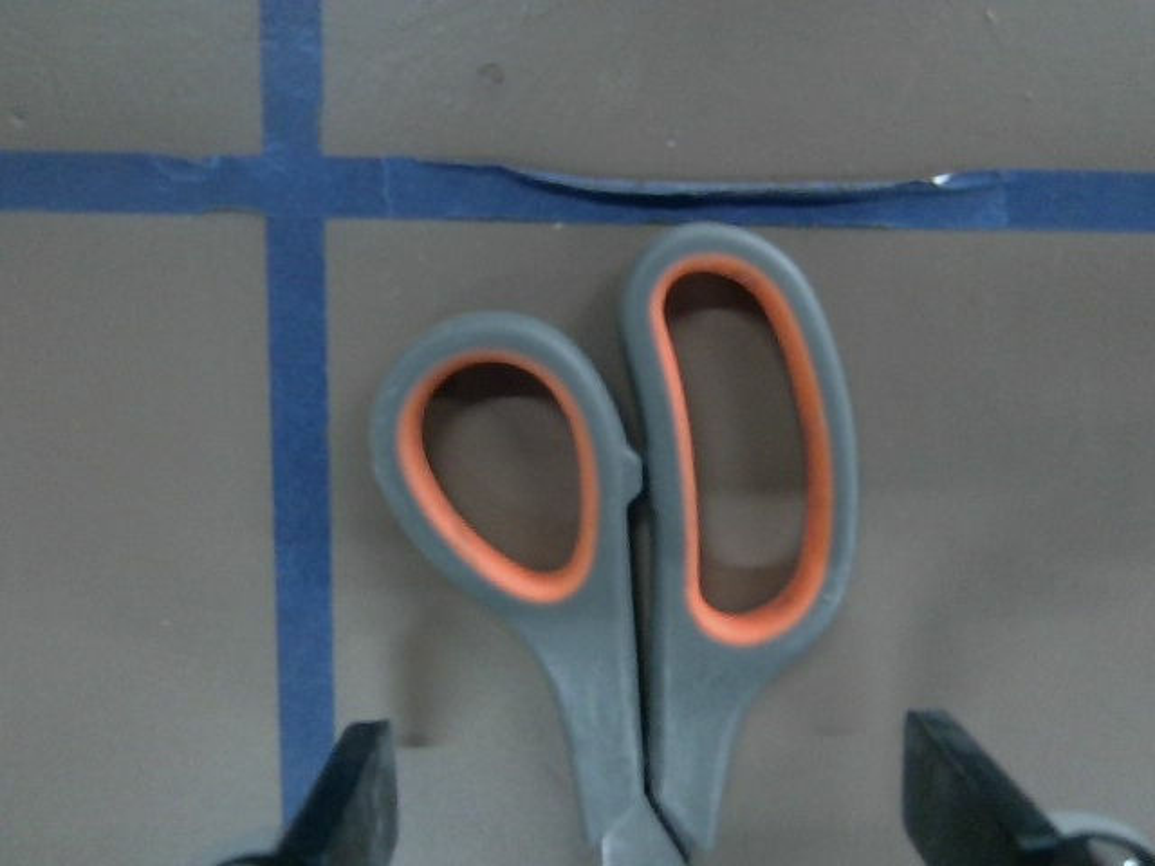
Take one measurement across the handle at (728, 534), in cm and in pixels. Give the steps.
Physical size ≈ 3.6 cm
Edge pixels: (653, 539), (855, 527)
Size in the image = √((855 - 653)² + (539 - 527)²) = 202 px
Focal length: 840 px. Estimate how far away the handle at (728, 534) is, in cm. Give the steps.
Depth = focal length × physical size / size in the image = 840 × 3.6 / 202 = 15.0 cm
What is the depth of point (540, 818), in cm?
15.6
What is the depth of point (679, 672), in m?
0.142
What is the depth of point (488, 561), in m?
0.144
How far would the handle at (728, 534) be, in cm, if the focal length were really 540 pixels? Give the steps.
Depth = focal length × physical size / size in the image = 540 × 3.6 / 202 = 9.6 cm
